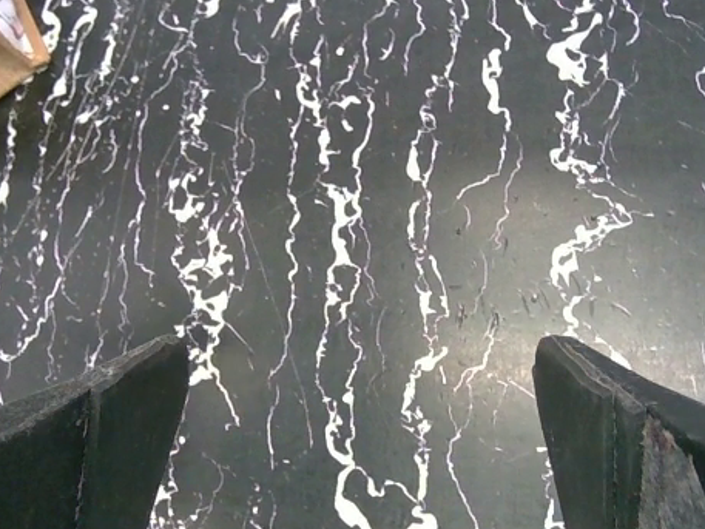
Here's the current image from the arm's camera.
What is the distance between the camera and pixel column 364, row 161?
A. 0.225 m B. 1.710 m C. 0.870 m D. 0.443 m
D
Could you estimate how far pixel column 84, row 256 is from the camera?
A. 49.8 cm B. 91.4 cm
A
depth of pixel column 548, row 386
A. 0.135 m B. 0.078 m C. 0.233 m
A
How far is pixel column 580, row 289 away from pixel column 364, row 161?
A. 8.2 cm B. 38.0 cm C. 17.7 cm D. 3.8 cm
C
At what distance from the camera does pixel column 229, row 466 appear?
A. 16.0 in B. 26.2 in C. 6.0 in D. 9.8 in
A
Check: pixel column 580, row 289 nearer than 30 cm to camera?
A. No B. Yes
A
